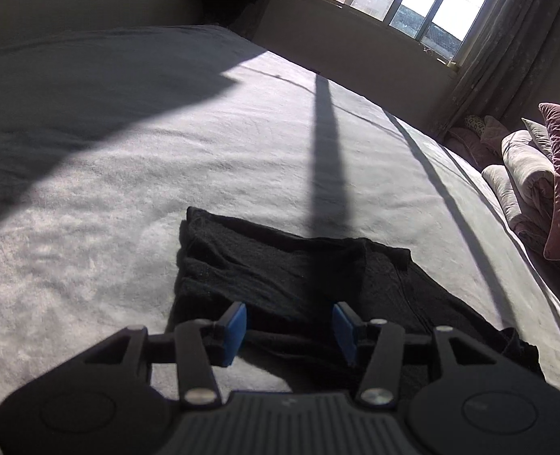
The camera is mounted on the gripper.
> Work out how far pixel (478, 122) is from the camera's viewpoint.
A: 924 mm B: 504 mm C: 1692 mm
C
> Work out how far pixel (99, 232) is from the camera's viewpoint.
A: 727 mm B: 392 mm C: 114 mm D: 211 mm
D
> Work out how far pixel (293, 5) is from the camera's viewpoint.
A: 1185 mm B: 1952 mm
B
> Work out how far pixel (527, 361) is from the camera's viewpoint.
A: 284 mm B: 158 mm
A
